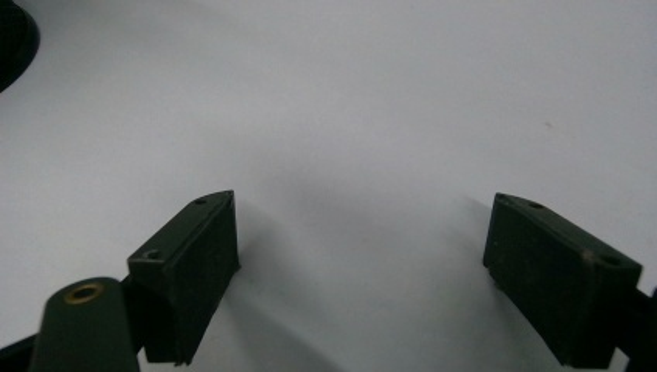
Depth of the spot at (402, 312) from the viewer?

About 9.6 cm from the camera.

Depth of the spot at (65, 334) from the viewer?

About 4.6 cm from the camera.

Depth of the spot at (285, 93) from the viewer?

About 13.6 cm from the camera.

